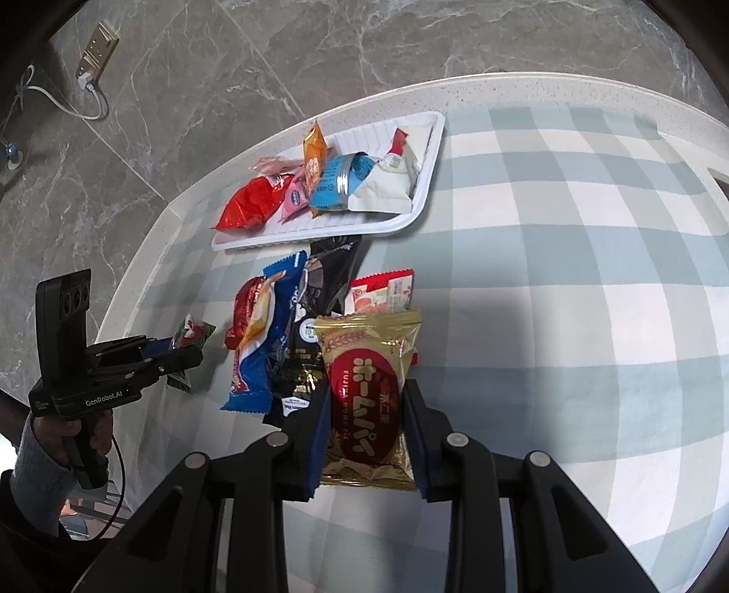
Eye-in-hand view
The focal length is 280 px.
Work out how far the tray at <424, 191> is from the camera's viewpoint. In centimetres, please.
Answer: About 19.0 cm from the camera.
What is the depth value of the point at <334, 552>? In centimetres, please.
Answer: 12.4 cm from the camera.
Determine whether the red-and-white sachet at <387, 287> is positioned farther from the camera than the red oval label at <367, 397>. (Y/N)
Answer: Y.
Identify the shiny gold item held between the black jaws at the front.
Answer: A packaged snack in a gold wrapper
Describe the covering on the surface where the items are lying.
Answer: A checked cloth in pale blue-green and white
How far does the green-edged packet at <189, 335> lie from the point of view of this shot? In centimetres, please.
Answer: 19.7 cm.
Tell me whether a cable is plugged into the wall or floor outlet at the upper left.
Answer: Yes, a white cable is plugged into the outlet.
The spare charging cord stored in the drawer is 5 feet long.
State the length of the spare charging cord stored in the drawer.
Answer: 5 feet
